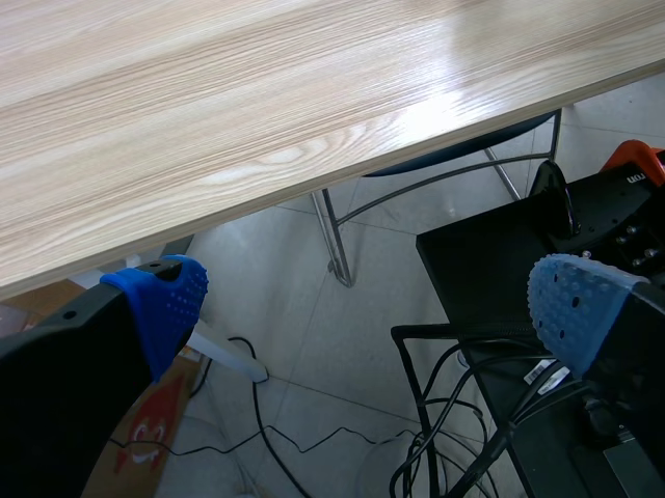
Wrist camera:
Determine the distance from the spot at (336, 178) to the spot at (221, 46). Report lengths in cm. around 19.5cm
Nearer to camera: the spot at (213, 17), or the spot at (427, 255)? the spot at (213, 17)
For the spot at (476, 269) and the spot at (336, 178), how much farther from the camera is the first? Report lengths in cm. around 19.5cm
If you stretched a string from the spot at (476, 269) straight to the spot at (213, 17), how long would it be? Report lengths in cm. around 40.5cm
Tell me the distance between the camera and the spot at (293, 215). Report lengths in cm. around 115.9cm
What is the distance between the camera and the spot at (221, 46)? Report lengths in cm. around 38.7cm
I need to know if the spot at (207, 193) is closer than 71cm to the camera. yes
